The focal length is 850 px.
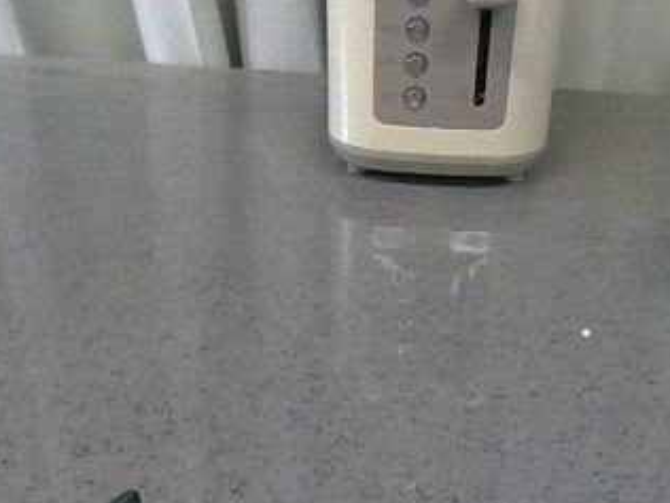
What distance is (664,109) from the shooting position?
0.759m

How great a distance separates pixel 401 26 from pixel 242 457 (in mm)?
308

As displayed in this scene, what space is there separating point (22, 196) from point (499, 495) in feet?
1.292

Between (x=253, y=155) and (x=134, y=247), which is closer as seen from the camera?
(x=134, y=247)

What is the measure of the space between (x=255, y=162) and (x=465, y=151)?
6.22 inches

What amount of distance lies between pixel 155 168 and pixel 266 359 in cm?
26.1

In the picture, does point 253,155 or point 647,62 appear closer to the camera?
point 253,155

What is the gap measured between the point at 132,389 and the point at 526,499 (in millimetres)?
178

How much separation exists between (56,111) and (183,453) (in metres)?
0.468

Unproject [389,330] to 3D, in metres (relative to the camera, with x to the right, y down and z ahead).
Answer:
(0.027, 0.039, 0.421)

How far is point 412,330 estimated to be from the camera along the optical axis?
42.0cm

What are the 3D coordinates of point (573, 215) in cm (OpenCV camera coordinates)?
(15.5, -2.4, 54.6)

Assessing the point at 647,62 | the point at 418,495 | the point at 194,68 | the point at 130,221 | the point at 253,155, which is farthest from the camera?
the point at 194,68

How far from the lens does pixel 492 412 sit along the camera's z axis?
35.6 cm

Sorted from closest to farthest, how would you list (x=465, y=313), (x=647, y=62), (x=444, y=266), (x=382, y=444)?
(x=382, y=444)
(x=465, y=313)
(x=444, y=266)
(x=647, y=62)

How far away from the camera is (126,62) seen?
85.1 cm

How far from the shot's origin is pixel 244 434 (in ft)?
1.136

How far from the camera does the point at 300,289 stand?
461mm

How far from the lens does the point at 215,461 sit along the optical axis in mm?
329

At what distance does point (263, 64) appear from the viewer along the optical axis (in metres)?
0.834

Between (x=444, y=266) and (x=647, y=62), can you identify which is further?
(x=647, y=62)

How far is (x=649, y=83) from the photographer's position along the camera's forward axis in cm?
78.0

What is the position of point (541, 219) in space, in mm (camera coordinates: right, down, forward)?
(133, -20, 539)
